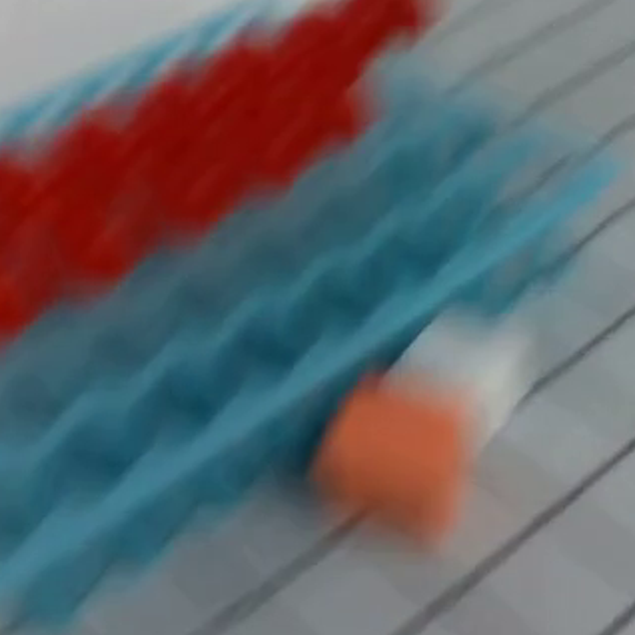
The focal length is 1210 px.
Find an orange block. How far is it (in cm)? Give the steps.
Position in the image: (392, 466)
Edges: (330, 426), (466, 478)
Span in the image = √((466 - 330)² + (478 - 426)²) = 146 px
Physical span ≈ 4.6 cm
Distance = focal length · physical span / span in the image = 1210 · 4.6 / 146 = 38.1 cm
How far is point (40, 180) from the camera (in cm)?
36.5
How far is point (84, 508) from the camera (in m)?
0.340
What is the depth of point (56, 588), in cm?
36.1
